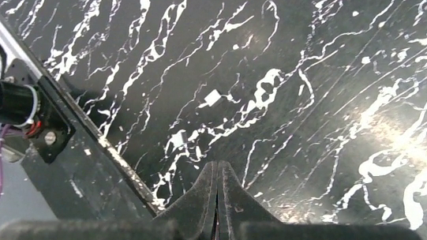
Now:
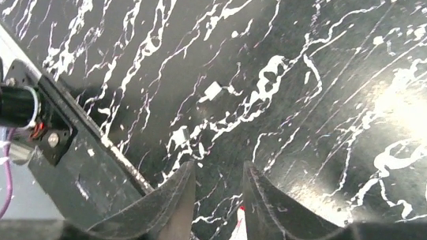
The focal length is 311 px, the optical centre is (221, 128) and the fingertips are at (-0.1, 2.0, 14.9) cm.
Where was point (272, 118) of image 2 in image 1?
[267, 125]
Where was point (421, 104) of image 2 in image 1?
[401, 118]
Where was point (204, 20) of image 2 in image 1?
[207, 32]
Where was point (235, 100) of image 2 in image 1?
[233, 108]
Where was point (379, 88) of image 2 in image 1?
[365, 103]
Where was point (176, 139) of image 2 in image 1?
[174, 141]
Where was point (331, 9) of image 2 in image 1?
[324, 30]
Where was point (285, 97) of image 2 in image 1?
[280, 107]
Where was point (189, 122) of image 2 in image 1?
[187, 126]
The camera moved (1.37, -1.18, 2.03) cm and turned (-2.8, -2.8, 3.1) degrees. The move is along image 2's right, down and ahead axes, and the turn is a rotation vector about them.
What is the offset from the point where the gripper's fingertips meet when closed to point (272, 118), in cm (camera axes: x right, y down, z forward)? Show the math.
Same point in image 1: (267, 125)
Lens distortion: small
With the camera's turn undone = (267, 125) rotated by (2.8, 2.8, -3.1) degrees = (282, 107)
Shift in y = 107 - 118 = -11 px
Pixels from centre = 107 - 128 = -21 px
Depth = (focal length × move down - pixels from centre × move ahead) / shift = (311 × (-1.18) - (-21) × 2.03) / (-11) = (-366.98 - (-42.63)) / (-11) = -324.35 / (-11) = 29.5 cm
Right of the camera = (x - centre x) × depth / focal length = (272 - 221) × 29.5 / 311 = 4.8 cm
Down from the camera = (y - centre y) × depth / focal length = (118 - 128) × 29.5 / 311 = -0.9 cm
From the fingertips = (right, down, depth) - fingertips = (4.8, -0.9, 29.5) - (-0.1, 2.0, 14.9) = (4.9, -2.9, 14.6) cm
Between the fingers? no
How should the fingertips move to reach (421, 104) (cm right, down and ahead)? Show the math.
Same point in image 1: (401, 118)
Lens distortion: small
With the camera's turn undone = (401, 118) rotated by (2.8, 2.8, -3.1) degrees = (421, 92)
Shift in y = 92 - 104 = -12 px
Pixels from centre = 92 - 128 = -36 px
Depth = (focal length × move down - pixels from centre × move ahead) / shift = (311 × (-1.18) - (-36) × 2.03) / (-12) = (-366.98 - (-73.08)) / (-12) = -293.9 / (-12) = 24.5 cm
Right of the camera ≈ 16.0 cm
Down from the camera ≈ -1.9 cm
From the fingertips = (right, down, depth) - fingertips = (16.0, -1.9, 24.5) - (-0.1, 2.0, 14.9) = (16.1, -3.9, 9.6) cm
Between the fingers? no
